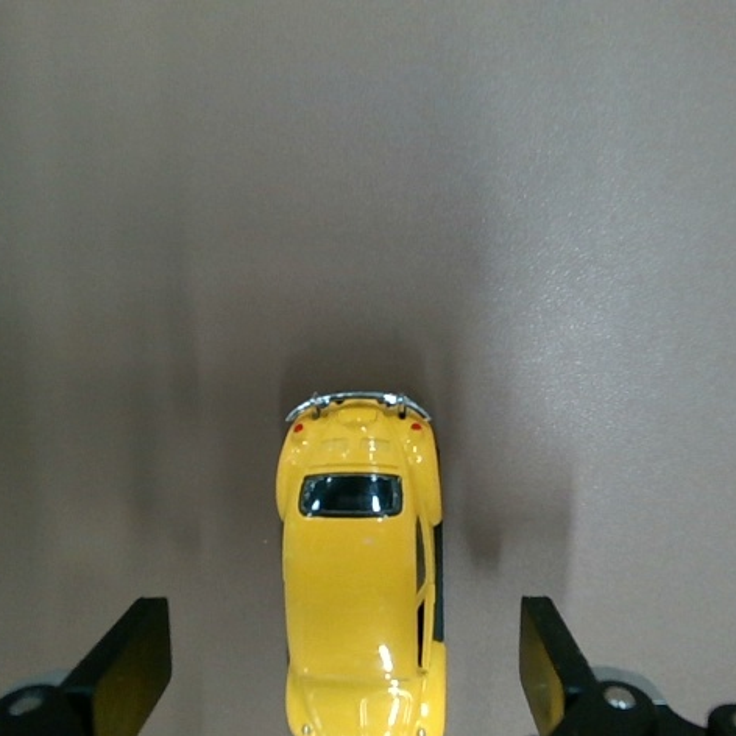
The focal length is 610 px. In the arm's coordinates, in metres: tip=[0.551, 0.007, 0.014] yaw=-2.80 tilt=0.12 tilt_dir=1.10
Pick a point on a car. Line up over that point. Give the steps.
Car: pixel (362, 579)
Spot straight below the gripper: (345, 609)
Gap right in the picture ~ 0.006 m
Gap up in the picture ~ 0.015 m
Picture right, in the arm's axes = (cos(yaw), sin(yaw)) = (cos(-2.80), sin(-2.80)) = (-0.942, -0.335)
Picture up, in the arm's axes = (-sin(yaw), cos(yaw)) = (0.335, -0.942)
Move = gap right * picture right + gap up * picture up = 0.006 * (-0.942, -0.335) + 0.015 * (0.335, -0.942) = (-0.001, -0.016) m
New position = tip + move = (0.551, 0.007) + (-0.001, -0.016) = (0.550, -0.009) m
Distance to move = sqrt((-0.001)**2 + (-0.016)**2) = 0.016 m
Already lined up (within 0.02 m)? 0.016 < 0.02, so yes
